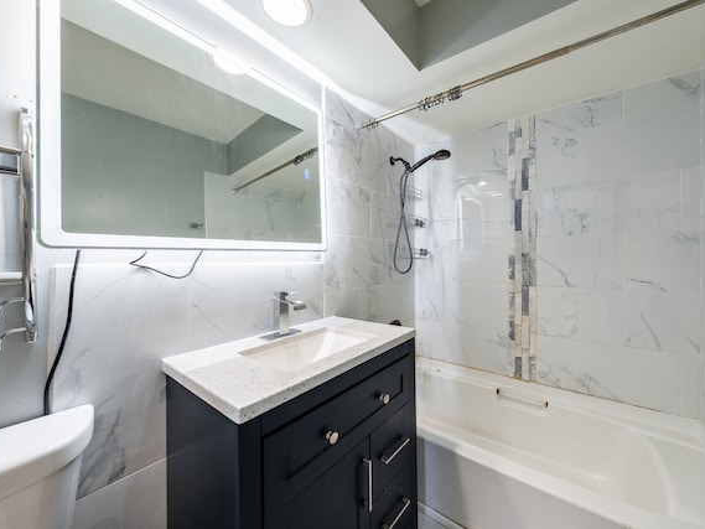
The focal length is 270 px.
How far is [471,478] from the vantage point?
116cm

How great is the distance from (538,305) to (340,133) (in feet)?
5.20

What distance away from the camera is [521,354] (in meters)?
1.71

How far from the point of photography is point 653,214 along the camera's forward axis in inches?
52.5

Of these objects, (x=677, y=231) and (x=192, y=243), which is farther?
(x=677, y=231)

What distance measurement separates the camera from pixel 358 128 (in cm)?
163

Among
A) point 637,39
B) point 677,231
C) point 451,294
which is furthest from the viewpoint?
point 451,294

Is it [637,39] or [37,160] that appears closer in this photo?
[37,160]

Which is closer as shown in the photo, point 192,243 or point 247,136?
point 192,243

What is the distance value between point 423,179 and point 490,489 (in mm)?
1908

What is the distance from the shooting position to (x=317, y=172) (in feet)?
4.67

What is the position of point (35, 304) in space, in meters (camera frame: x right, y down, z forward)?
(-0.74, 0.09, 0.67)

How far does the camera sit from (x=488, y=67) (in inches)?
50.0

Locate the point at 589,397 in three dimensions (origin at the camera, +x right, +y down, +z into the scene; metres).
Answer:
(1.34, 0.75, 1.48)

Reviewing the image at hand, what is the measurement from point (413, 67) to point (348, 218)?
31.2 inches

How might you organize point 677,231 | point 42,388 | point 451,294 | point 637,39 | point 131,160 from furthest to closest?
point 451,294 > point 677,231 > point 637,39 > point 131,160 > point 42,388

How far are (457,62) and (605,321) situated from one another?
5.15ft

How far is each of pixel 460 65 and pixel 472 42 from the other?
0.38ft

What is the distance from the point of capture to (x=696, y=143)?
1237 millimetres

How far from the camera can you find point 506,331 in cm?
176

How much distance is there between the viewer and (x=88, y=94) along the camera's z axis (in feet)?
2.57

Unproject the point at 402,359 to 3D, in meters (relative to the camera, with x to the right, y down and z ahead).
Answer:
(0.20, 0.37, 1.05)

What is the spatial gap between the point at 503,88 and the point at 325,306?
1.48 meters
